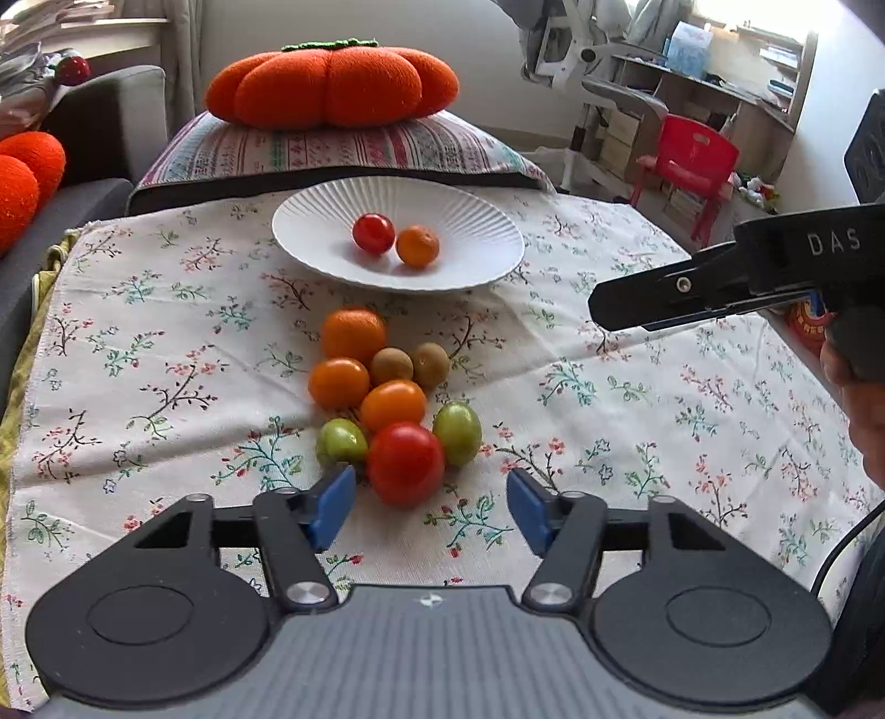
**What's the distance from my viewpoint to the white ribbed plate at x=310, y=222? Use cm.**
33.7 cm

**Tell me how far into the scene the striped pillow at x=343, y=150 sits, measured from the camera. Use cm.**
43.9 cm

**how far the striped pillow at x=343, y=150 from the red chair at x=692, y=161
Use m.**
1.286 m

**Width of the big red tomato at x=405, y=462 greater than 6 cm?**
No

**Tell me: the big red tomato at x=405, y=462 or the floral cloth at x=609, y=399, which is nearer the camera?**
The big red tomato

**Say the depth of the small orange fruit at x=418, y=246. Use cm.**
33.1 cm

